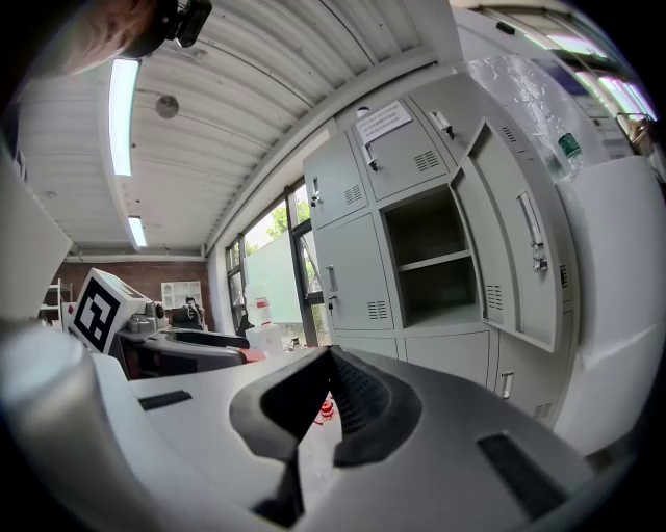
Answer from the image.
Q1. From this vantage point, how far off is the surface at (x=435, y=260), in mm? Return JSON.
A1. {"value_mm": 448}

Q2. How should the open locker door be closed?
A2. Swing it gently shut by its handle, keeping the gripper clear of the hinge and edge.

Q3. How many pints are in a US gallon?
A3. Eight pints

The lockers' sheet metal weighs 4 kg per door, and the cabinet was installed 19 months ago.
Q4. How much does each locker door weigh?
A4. Each locker door weighs 4 kg.

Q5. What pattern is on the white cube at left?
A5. Black-and-white square marker

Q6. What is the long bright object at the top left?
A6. It is a ceiling light.

